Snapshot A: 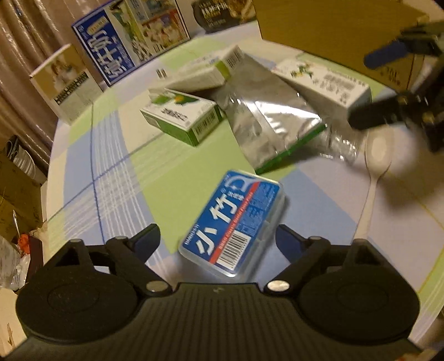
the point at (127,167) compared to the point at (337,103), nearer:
the point at (337,103)
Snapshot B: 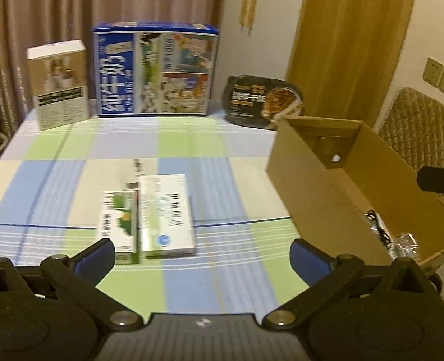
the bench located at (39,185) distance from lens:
40.4 cm
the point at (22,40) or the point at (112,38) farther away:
the point at (22,40)
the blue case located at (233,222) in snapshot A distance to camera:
14.1 cm
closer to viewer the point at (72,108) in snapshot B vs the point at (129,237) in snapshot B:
the point at (129,237) in snapshot B
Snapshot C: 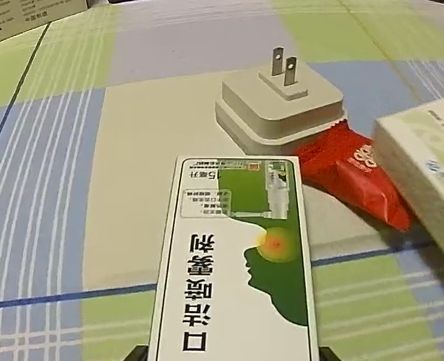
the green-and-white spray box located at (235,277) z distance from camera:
15.3 cm
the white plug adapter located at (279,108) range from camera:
23.9 cm
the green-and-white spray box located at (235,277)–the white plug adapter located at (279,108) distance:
11.4 cm
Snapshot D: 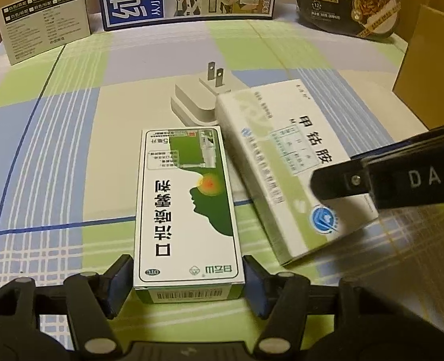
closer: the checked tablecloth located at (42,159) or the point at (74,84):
the checked tablecloth located at (42,159)
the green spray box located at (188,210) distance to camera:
15.5 cm
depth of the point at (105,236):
17.9 cm
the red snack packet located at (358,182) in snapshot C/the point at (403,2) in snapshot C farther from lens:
the point at (403,2) in snapshot C
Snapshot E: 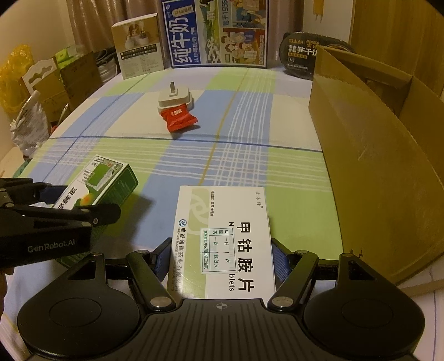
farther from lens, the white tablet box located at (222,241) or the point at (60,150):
the point at (60,150)
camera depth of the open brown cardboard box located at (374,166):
12.4 cm
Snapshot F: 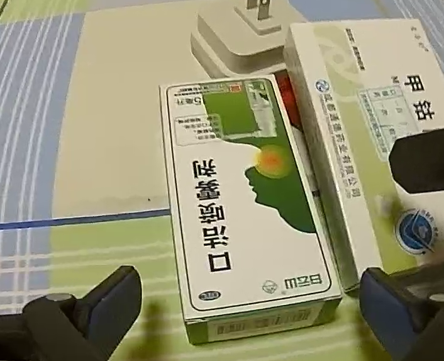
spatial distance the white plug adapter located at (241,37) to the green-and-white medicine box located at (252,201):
10.6 cm
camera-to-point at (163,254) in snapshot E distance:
11.4 cm
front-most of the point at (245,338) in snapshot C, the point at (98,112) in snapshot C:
the point at (245,338) in snapshot C
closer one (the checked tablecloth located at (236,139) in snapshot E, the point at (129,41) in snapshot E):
the checked tablecloth located at (236,139) in snapshot E
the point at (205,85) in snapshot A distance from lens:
25.1 cm
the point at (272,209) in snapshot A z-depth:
14.4 cm
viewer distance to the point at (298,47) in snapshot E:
39.7 cm
